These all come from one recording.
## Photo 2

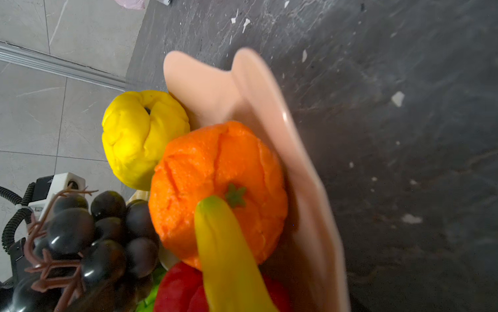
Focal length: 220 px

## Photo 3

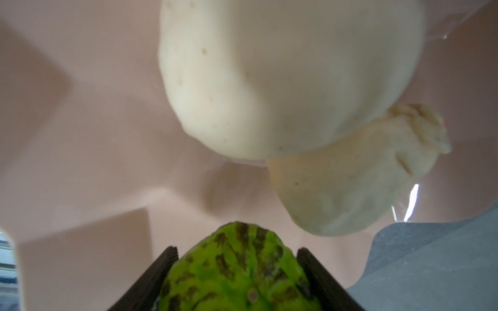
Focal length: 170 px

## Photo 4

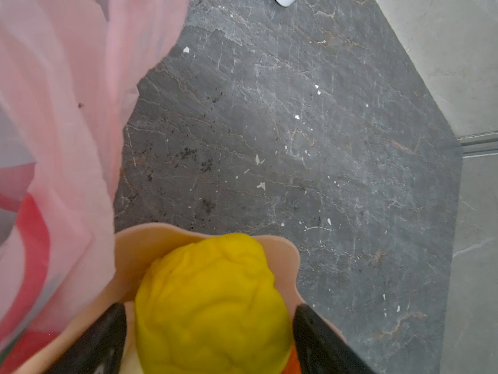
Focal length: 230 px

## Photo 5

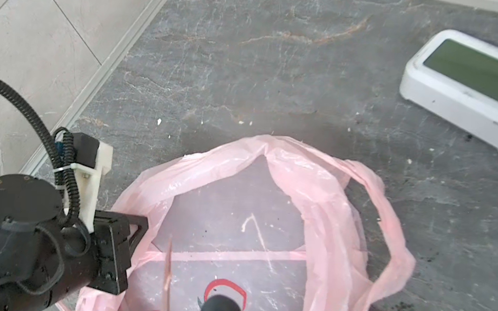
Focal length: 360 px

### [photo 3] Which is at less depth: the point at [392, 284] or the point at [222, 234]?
Closer: the point at [222, 234]

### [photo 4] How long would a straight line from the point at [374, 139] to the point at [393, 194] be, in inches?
About 3.6 inches.

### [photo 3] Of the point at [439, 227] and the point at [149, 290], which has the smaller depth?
The point at [149, 290], I think.

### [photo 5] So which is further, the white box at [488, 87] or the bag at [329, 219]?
The farther one is the white box.

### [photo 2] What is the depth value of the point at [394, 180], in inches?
Approximately 4.2 inches.

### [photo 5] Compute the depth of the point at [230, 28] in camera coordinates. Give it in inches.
Its depth is about 23.4 inches.

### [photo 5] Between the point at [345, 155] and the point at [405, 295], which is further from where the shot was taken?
I'd go with the point at [345, 155].

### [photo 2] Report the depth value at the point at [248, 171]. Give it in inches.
Close to 3.9 inches.

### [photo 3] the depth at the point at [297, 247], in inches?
Roughly 7.2 inches from the viewpoint.

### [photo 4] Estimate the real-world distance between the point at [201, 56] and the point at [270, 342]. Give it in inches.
Estimated: 7.8 inches.

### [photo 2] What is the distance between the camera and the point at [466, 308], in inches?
The point at [466, 308] sits about 3.4 inches away.

